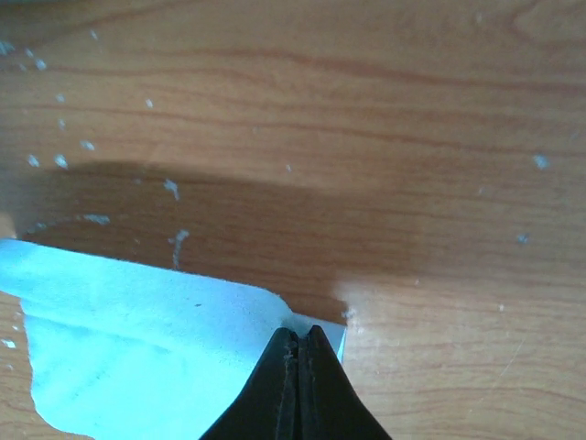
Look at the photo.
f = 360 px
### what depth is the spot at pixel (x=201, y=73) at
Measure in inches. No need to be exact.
I'd estimate 5 inches.

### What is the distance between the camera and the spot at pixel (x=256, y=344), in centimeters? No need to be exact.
Somewhere near 13 centimeters.

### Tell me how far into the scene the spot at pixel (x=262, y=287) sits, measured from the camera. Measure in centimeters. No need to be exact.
13 centimeters, roughly.

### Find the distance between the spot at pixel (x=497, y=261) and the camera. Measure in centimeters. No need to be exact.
I'd estimate 11 centimeters.

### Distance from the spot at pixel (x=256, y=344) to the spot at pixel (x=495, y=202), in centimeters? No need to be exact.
The distance is about 9 centimeters.

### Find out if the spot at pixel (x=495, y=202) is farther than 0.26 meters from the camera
No

